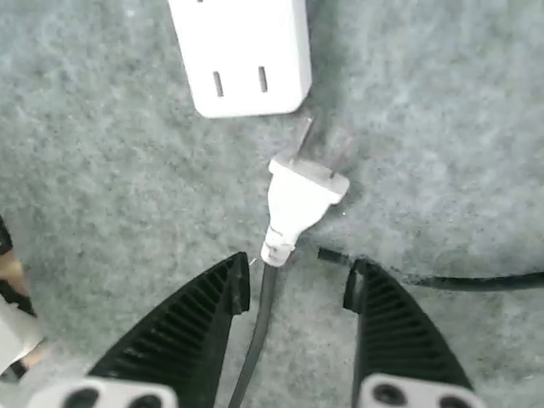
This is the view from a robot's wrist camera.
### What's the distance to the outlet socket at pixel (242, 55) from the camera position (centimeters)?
9.4

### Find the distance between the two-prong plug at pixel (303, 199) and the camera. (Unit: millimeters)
120

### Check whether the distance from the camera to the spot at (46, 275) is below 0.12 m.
nope

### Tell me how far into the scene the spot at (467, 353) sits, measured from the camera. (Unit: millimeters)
152

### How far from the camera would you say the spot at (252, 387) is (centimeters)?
19.1

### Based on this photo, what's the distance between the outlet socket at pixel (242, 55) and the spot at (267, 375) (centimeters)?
14.8

